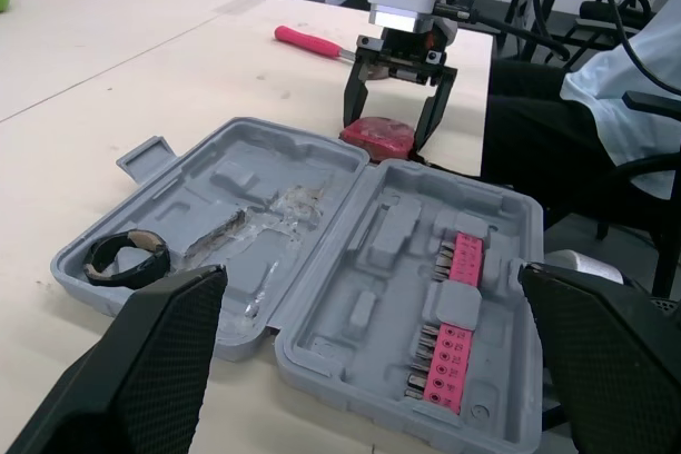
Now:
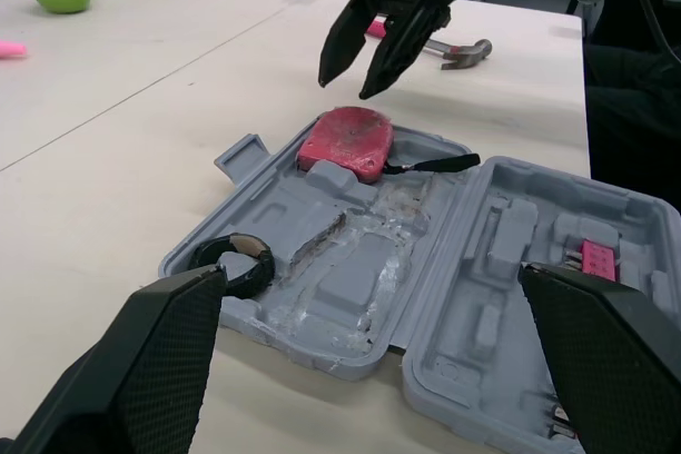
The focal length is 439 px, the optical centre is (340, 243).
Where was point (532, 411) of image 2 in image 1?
[395, 381]
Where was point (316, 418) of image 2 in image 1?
hidden
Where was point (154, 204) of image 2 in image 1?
[59, 204]
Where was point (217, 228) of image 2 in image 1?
[117, 225]
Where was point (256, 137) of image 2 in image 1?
[161, 139]
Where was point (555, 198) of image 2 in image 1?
[442, 197]
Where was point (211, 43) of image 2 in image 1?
[134, 49]
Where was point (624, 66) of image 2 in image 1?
[541, 80]
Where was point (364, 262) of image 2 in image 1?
[258, 255]
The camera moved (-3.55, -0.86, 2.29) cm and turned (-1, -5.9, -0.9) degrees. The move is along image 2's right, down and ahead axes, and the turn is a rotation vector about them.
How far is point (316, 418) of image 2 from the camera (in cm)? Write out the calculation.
Match in image 1: hidden, so can't triangulate
Depth ≈ 18.6 cm
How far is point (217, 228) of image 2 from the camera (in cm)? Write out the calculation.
Match in image 1: (117, 225)
Lens distortion: small
With the camera's turn undone = (117, 225) rotated by (1, 5.9, 0.9) degrees = (171, 215)
Disparity in x = 171 − 217 = -46 px
Pixels from centre = 171 − 340 = -169 px
Depth = (focal length × move right − pixels from centre × move ahead) / disparity = (439 × (-3.55) − (-169) × 2.29) / (-46) = (-1558.45 − (-387.01)) / (-46) = -1171.44 / (-46) = 25.5 cm
